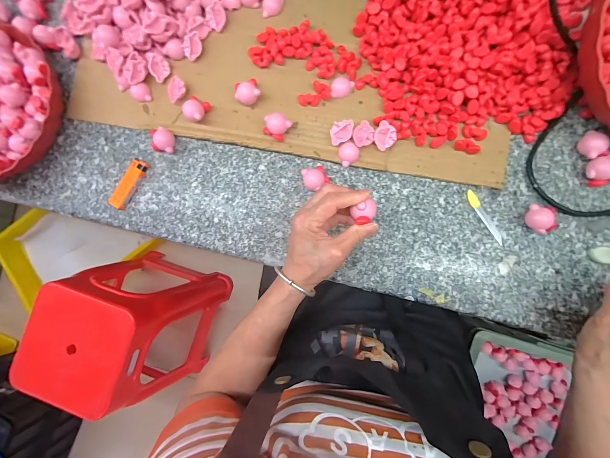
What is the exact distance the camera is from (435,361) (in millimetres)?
396

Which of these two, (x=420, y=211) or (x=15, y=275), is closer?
(x=420, y=211)

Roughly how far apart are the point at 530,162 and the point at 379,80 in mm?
231

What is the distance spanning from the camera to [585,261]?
37.1 centimetres

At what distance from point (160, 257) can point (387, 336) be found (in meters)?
1.065

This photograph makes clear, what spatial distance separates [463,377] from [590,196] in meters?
0.303

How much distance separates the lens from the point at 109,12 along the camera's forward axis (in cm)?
40.1

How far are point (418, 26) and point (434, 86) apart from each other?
0.078 meters

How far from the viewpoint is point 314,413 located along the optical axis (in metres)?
0.246

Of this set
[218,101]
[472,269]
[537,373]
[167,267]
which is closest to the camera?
[472,269]

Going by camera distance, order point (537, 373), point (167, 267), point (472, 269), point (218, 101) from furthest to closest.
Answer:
point (167, 267) → point (537, 373) → point (218, 101) → point (472, 269)

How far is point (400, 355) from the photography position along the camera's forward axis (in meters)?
0.376

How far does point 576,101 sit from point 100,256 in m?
1.641

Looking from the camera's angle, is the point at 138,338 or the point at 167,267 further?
the point at 167,267

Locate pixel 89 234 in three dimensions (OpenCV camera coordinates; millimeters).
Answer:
(-985, 25, 1315)

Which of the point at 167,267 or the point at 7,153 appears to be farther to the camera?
the point at 167,267

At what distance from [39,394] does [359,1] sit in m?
1.089

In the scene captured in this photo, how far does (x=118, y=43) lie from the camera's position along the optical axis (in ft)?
1.390

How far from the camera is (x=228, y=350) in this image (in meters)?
0.337

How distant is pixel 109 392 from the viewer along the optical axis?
704 millimetres

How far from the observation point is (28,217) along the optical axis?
1.243 m

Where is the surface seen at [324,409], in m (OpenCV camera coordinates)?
(0.017, 0.158, 0.252)

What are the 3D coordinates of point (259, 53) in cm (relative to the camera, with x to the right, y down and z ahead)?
(-6.5, -25.3, 41.5)
